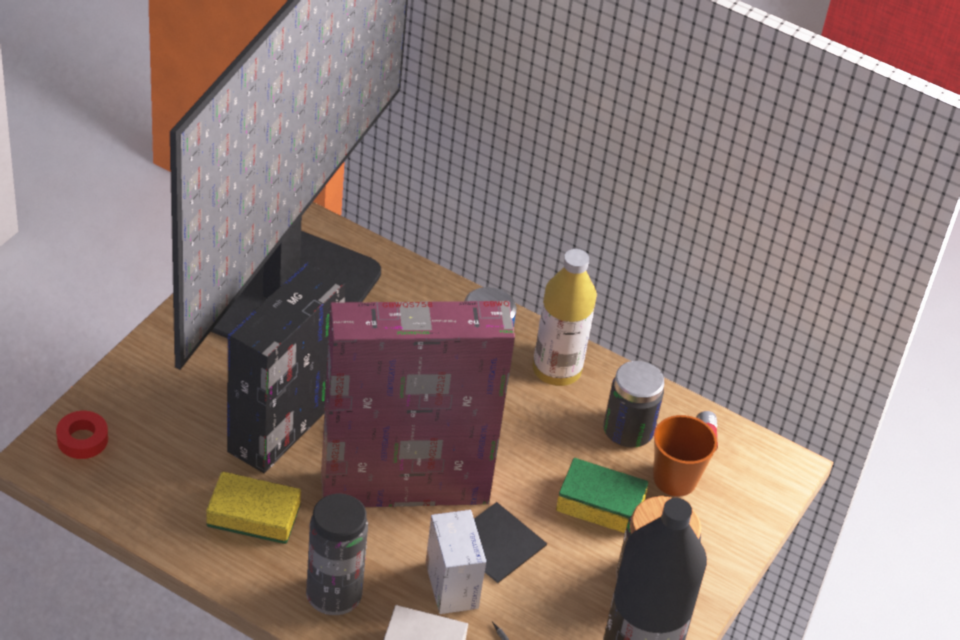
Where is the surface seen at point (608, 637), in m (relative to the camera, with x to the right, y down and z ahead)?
(0.140, 0.347, 2.211)

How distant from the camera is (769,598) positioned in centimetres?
304.4

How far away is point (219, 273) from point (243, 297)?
0.896ft

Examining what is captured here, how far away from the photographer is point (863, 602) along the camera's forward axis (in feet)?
10.88

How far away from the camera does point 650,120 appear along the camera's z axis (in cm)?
260.1

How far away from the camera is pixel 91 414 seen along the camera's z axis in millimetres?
2465

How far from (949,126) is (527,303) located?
2.558 ft

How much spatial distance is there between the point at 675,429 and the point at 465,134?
56.5cm

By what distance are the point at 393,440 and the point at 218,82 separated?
0.47 metres

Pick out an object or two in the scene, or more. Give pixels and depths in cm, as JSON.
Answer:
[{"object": "jar", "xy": [336, 554], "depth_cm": 222.7}, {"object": "tile", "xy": [505, 541], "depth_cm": 240.7}]

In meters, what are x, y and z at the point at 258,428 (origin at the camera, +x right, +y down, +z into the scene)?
(-0.263, 0.129, 2.397)

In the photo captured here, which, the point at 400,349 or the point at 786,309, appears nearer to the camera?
the point at 400,349

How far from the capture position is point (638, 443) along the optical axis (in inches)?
99.34

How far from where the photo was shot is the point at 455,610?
233.2 cm

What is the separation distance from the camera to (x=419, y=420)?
2323 mm

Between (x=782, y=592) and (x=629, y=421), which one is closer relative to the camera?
(x=629, y=421)

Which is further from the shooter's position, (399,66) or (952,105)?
(399,66)

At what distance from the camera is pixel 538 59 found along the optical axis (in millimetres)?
2643
